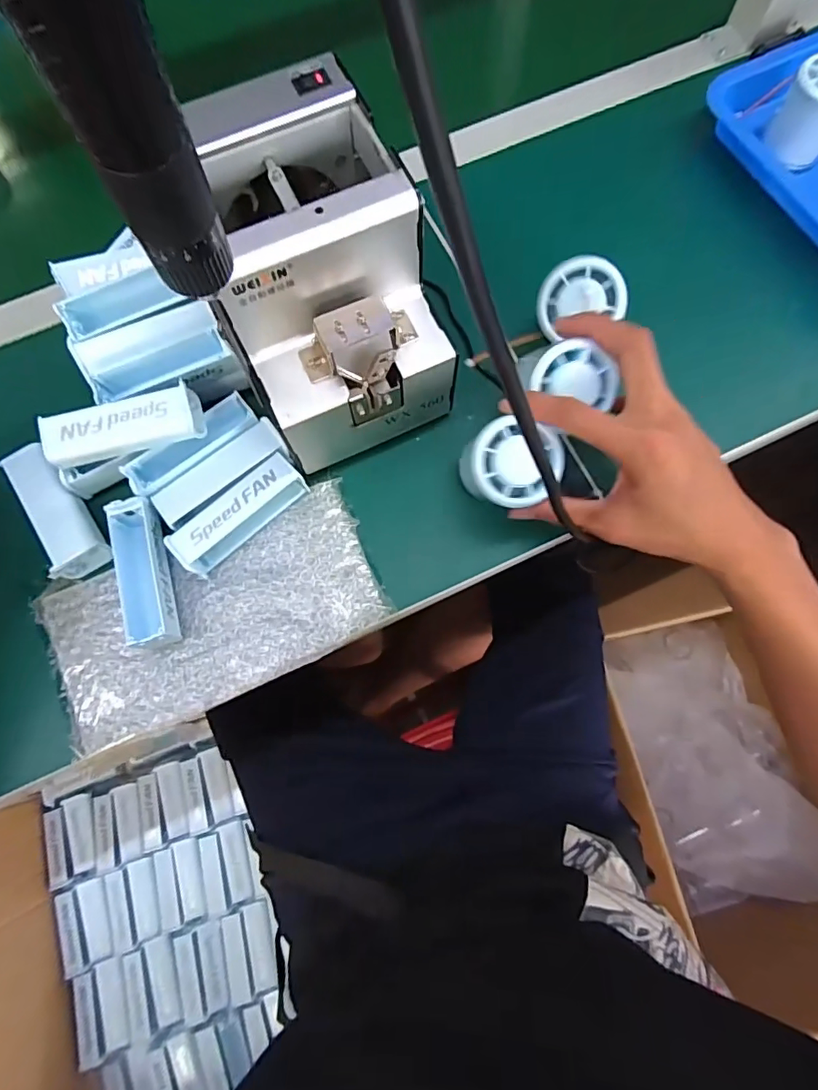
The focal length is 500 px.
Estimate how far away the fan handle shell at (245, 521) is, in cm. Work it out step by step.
Edge pixels: (178, 562), (294, 466)
Real size ≈ 10.9 cm
Size in the image = √((294 − 178)² + (562 − 466)²) = 151 px
Distance from the camera = focal length × real size / size in the image = 500 × 10.9 / 151 = 36.1 cm
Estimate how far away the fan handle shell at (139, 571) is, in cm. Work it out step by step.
Edge pixels: (131, 497), (154, 644)
Real size ≈ 10.3 cm
Size in the image = √((154 − 131)² + (644 − 497)²) = 149 px
Distance from the camera = focal length × real size / size in the image = 500 × 10.3 / 149 = 34.6 cm
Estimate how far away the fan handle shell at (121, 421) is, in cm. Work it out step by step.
Edge pixels: (42, 447), (202, 408)
Real size ≈ 11.5 cm
Size in the image = √((202 − 42)² + (447 − 408)²) = 165 px
Distance from the camera = focal length × real size / size in the image = 500 × 11.5 / 165 = 34.8 cm
